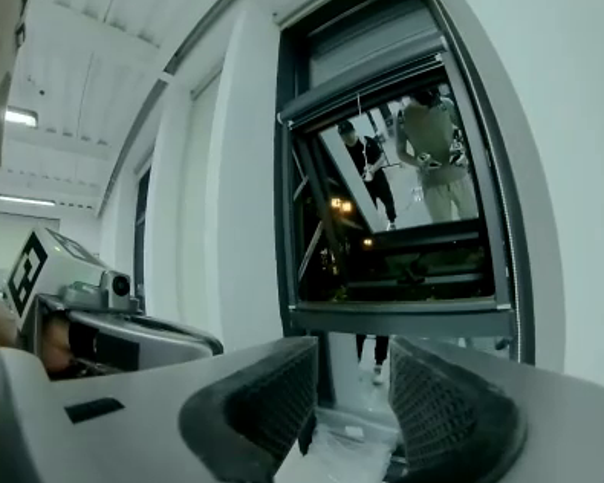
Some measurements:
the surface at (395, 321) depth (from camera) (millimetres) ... 606
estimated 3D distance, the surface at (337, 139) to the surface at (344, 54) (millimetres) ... 504
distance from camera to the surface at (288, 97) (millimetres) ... 1026
